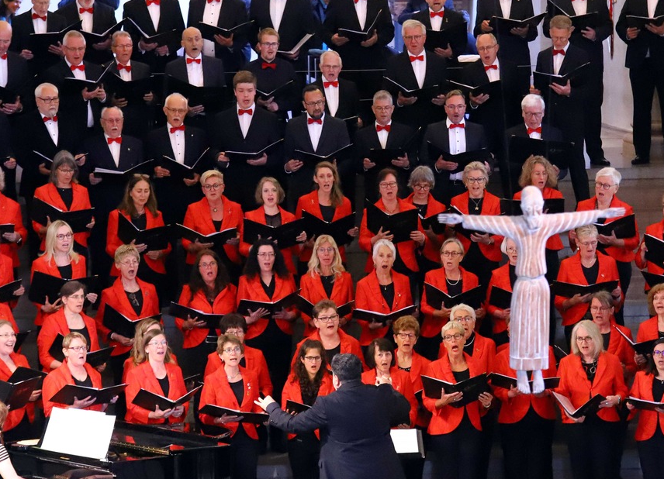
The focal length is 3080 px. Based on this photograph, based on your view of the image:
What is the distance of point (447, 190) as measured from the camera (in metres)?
19.8

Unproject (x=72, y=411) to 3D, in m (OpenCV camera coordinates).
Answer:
(-1.30, 0.86, 15.42)

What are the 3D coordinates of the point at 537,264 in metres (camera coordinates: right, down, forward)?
(0.71, 0.09, 10.59)

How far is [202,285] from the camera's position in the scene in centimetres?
1820

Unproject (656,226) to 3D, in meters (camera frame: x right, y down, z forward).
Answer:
(2.00, -0.08, 18.98)

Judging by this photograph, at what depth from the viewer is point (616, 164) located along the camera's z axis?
22594mm

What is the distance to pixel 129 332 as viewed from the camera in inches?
714

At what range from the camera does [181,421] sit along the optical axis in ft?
56.7

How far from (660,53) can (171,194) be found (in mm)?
4285

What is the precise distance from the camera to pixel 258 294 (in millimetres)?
18249

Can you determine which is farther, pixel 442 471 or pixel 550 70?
pixel 550 70

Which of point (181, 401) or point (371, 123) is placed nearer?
point (181, 401)

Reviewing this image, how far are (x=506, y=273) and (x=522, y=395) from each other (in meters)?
0.93

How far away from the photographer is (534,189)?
34.2 ft

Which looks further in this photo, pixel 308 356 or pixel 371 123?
pixel 371 123

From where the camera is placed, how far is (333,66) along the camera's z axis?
19993mm

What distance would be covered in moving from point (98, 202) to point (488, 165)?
253 centimetres

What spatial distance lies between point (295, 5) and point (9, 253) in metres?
3.49

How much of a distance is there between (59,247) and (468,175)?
2.61 metres

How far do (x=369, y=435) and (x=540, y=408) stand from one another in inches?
122

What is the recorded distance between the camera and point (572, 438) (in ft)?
59.2
